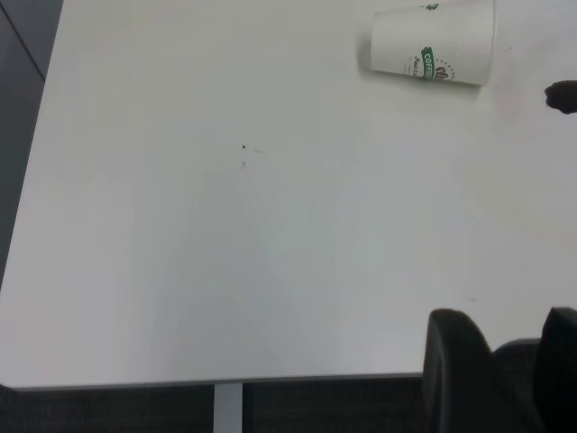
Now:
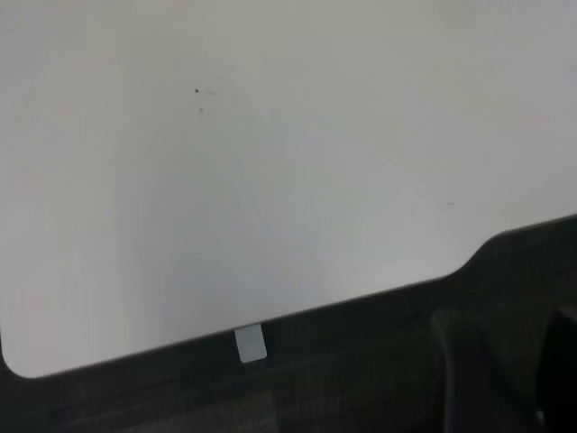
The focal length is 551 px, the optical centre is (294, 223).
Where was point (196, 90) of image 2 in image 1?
[243, 147]
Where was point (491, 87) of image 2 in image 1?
[527, 198]
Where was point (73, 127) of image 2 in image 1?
[117, 155]
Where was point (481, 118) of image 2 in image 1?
[513, 225]
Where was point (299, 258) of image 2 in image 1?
[307, 322]
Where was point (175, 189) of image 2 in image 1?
[198, 230]
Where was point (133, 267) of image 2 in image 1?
[137, 296]
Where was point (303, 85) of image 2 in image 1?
[343, 160]
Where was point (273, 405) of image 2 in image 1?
out of view
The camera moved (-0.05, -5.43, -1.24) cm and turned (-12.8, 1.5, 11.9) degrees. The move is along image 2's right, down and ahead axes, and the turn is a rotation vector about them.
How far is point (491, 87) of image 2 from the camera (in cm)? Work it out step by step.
Same point in image 1: (527, 198)
Lens distortion: small
Corrected for the turn = (527, 198) rotated by (12.8, -1.5, -11.9) degrees = (497, 24)
Parallax in y = 24 − 87 = -63 px
Pixels from centre = 24 − 223 = -199 px
Depth = (focal length × move down − pixels from centre × move ahead) / parallax = (551 × (-5.43) − (-199) × (-1.24)) / (-63) = (-2991.93 − 246.76) / (-63) = -3238.69 / (-63) = 51.4 cm
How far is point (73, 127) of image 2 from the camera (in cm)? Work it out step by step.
Same point in image 1: (117, 155)
Lens distortion: small
Corrected for the turn = (117, 155) rotated by (12.8, -1.5, -11.9) degrees = (68, 67)
Parallax in y = 67 − 127 = -60 px
Pixels from centre = 67 − 223 = -156 px
Depth = (focal length × move down − pixels from centre × move ahead) / parallax = (551 × (-5.43) − (-156) × (-1.24)) / (-60) = (-2991.93 − 193.44) / (-60) = -3185.37 / (-60) = 53.1 cm
